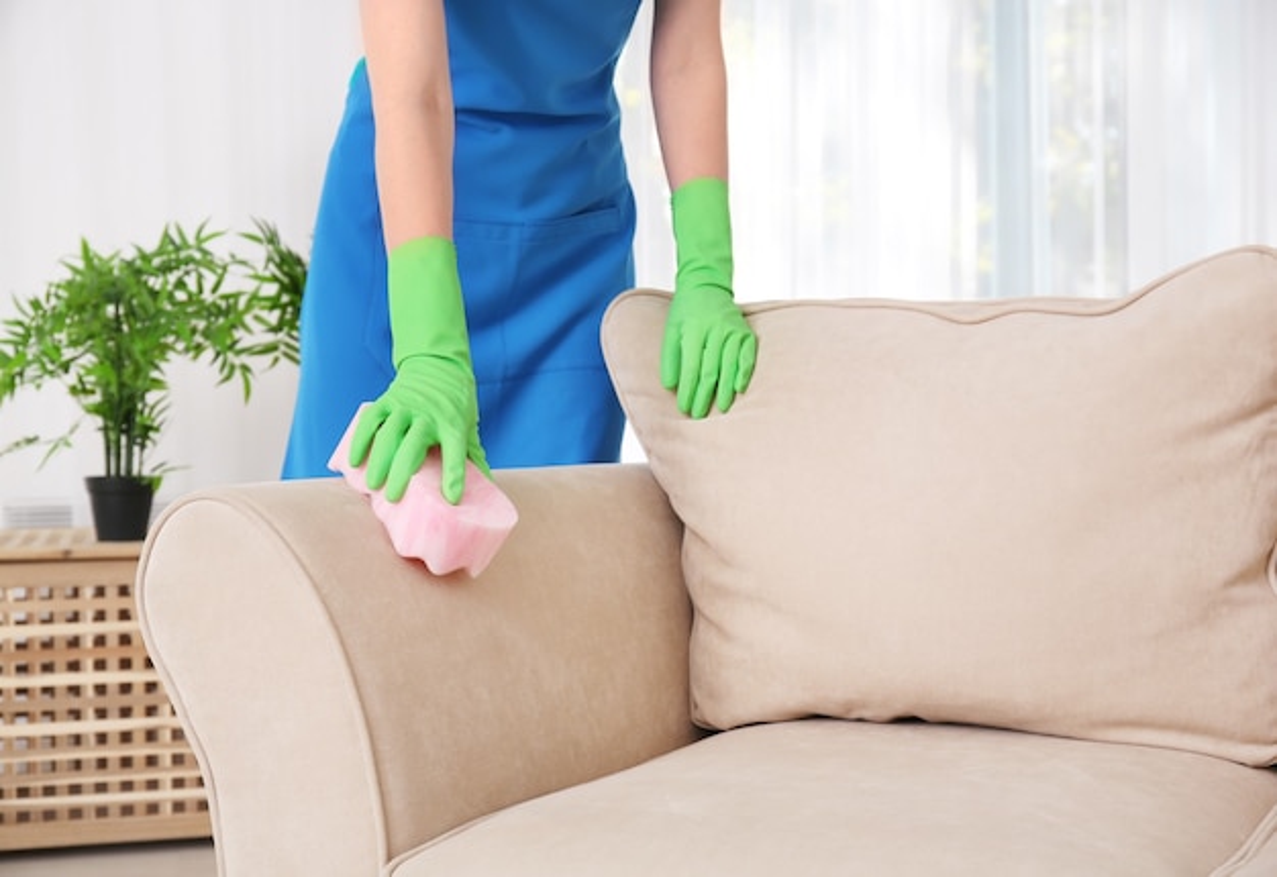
The pink sponge at (x=437, y=514) sits 7.3 feet from the camera.
The estimated distance from the pink sponge at (x=437, y=514) to the green rubber glove at (x=423, y=378) is 1.0 feet.
In camera coordinates, the green rubber glove at (x=423, y=378) has a depth of 8.1 feet.
